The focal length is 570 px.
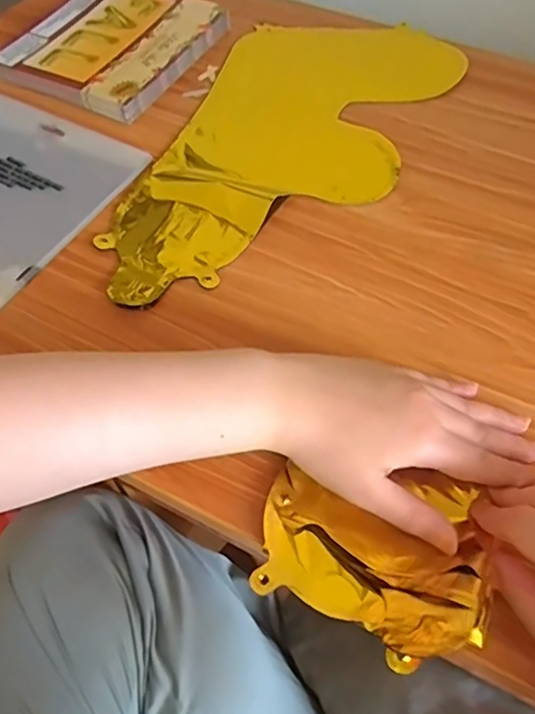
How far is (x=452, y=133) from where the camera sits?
1.738ft

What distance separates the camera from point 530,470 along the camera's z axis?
339mm

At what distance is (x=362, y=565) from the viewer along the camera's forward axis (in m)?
0.305

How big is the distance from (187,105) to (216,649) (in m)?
0.487

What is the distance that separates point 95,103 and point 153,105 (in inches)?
2.08

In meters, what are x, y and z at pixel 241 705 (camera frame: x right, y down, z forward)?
(-0.020, 0.277, 0.456)

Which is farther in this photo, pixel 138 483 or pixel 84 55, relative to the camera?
pixel 84 55

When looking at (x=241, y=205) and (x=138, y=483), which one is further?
(x=241, y=205)

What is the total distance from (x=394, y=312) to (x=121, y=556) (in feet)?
0.982

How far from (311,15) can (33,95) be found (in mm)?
380

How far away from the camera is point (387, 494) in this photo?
1.023 ft

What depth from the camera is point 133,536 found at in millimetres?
489

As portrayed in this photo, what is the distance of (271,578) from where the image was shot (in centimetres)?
30.6

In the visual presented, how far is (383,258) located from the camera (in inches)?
17.45

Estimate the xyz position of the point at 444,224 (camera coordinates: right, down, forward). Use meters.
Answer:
(0.142, -0.107, 0.461)

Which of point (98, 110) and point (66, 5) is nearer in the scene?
point (98, 110)

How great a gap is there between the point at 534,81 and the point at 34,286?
0.511 m

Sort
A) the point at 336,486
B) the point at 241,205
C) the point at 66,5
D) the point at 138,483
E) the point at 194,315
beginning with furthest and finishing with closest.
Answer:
the point at 66,5 > the point at 241,205 > the point at 194,315 > the point at 138,483 > the point at 336,486

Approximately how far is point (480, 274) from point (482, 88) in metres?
0.245

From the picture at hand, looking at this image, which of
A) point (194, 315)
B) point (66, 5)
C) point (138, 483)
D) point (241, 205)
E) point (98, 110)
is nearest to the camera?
point (138, 483)

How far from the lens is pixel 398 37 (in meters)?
0.600

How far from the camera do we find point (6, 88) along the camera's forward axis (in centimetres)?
54.4

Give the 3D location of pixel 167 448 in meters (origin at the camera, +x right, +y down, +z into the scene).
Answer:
(-0.053, 0.049, 0.304)
